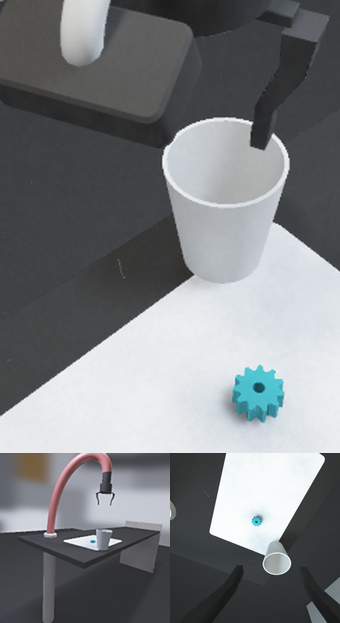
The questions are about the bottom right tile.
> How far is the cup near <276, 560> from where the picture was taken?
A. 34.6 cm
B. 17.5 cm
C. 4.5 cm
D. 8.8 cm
A
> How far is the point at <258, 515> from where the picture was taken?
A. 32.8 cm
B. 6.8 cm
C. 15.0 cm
A
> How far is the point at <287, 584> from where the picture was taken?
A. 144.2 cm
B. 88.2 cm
A
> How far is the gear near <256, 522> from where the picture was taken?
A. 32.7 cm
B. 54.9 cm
A
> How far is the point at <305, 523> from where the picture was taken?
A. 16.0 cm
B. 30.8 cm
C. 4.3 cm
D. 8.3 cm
B
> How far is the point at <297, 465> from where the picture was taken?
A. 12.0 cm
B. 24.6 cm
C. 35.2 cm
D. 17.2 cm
B
